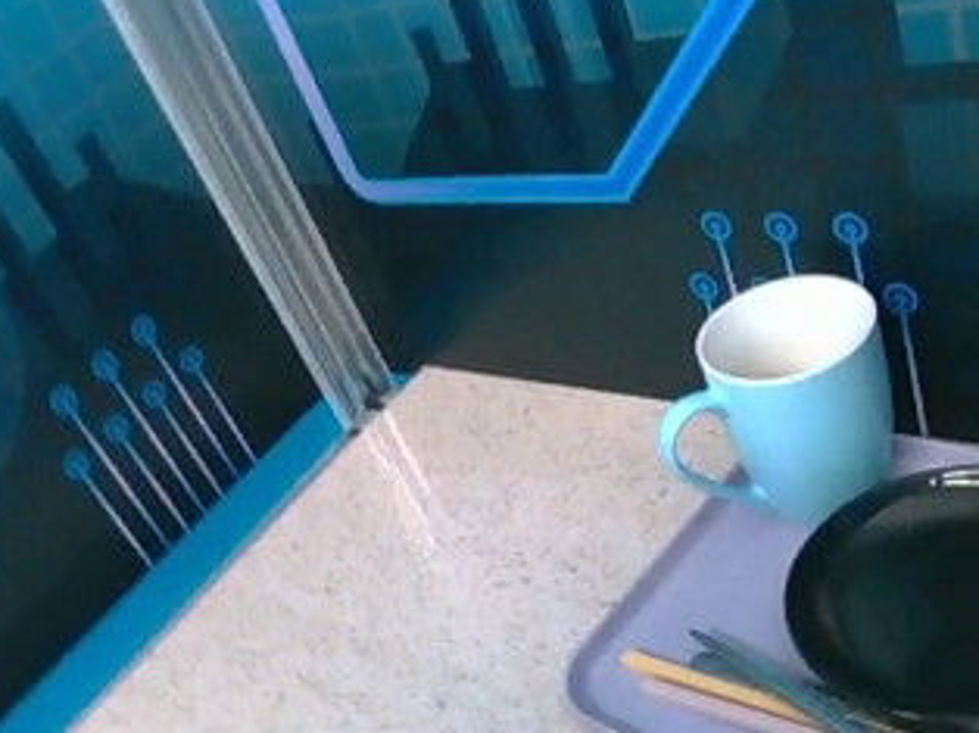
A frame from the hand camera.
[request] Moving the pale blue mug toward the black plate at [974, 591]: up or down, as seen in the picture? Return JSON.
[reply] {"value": "down"}
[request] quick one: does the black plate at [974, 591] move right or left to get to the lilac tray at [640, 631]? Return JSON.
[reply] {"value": "left"}
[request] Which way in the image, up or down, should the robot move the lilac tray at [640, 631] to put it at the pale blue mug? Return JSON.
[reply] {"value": "up"}
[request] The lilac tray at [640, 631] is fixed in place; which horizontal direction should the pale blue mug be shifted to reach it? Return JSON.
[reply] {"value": "left"}
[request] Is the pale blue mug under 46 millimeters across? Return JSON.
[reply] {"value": false}
